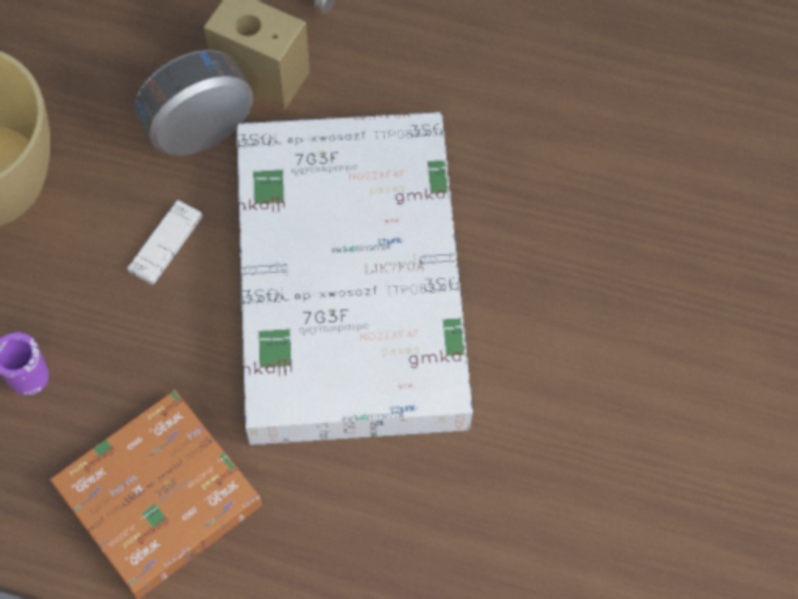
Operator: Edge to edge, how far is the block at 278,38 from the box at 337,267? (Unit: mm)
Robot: 34
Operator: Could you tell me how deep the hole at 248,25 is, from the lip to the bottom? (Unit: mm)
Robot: 21
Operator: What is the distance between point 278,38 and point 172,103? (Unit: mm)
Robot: 100
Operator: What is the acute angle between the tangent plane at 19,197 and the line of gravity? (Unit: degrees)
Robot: 12
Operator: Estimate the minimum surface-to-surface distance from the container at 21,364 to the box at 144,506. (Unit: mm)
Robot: 67
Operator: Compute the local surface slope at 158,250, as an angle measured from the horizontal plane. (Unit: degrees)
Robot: 0
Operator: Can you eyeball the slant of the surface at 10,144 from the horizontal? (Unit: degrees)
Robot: 0
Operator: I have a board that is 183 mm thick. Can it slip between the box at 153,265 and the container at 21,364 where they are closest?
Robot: no
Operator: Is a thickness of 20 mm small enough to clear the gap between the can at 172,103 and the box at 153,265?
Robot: yes
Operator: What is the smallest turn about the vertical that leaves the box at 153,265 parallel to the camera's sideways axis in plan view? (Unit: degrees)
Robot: 60
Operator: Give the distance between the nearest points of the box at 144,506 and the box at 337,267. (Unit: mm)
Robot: 20
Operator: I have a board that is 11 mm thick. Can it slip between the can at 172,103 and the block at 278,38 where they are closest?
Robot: no
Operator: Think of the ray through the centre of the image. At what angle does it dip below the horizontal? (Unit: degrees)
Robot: 65
